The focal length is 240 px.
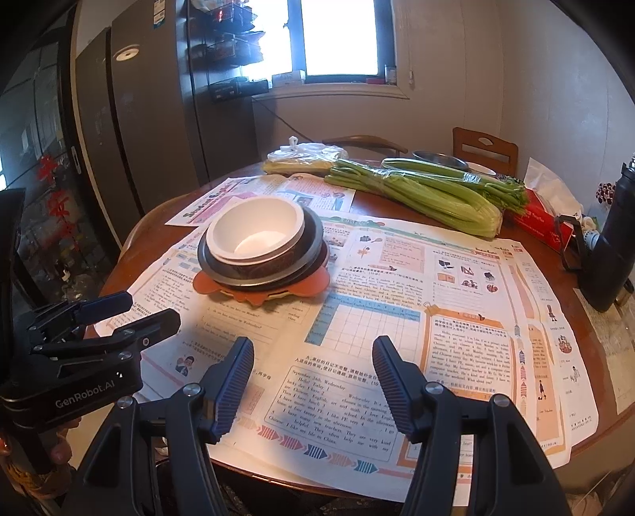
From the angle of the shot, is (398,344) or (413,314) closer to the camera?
(398,344)

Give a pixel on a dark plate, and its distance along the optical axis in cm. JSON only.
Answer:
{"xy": [314, 238], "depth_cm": 26.1}

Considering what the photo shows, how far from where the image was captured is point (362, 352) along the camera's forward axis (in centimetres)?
21.6

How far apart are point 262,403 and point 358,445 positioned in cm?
8.7

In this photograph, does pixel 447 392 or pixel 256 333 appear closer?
pixel 447 392

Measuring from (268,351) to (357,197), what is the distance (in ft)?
1.243

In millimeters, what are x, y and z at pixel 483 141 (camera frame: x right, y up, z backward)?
(908, 733, -919)

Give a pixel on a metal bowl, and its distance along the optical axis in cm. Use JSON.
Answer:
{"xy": [441, 159], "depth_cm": 57.5}

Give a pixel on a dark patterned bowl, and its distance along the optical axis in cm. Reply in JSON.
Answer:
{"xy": [258, 270], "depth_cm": 22.8}

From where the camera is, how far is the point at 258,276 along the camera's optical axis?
229mm

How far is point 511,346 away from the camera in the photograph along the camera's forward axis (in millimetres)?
197

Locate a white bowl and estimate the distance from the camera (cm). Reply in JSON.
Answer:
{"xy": [258, 234], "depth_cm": 29.5}

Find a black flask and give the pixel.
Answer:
(611, 246)

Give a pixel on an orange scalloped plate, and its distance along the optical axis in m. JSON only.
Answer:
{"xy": [314, 284], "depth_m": 0.244}

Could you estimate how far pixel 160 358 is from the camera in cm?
21.4

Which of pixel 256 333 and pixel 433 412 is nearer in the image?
pixel 433 412

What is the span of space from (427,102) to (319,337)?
1.450 m

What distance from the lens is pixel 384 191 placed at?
460mm

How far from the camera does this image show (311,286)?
9.53 inches

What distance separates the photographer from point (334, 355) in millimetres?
215

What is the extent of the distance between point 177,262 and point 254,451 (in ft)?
0.960

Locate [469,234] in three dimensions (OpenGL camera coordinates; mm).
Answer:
(276, 76, -367)

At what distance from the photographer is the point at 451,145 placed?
1126 mm
